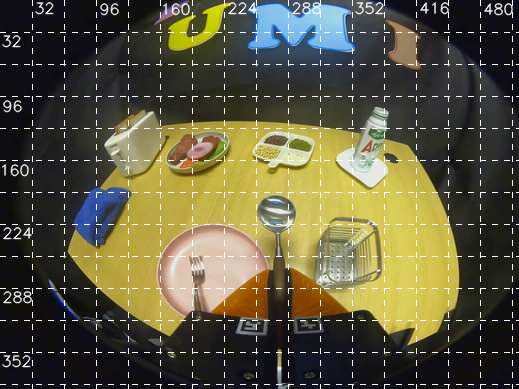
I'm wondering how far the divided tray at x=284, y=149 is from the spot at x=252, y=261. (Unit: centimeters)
Straight line: 37.3 cm.
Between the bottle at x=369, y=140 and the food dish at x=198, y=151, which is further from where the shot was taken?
The food dish.
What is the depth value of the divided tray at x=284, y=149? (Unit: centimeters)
50.5 cm or so.
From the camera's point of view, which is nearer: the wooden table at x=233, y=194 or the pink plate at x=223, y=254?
The pink plate is closer.
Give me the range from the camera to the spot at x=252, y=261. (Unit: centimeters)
Around 27.7 cm.
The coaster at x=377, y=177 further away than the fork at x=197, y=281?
yep
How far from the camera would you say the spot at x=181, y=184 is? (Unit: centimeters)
It's roughly 44.5 cm from the lens.
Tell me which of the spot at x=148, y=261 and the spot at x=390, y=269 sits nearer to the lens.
Looks like the spot at x=390, y=269.
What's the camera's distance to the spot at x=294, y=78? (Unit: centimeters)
Depth: 49.1 cm.
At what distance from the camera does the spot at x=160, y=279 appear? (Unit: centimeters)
23.7 cm.
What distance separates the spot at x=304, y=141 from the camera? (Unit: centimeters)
Around 54.4 cm.
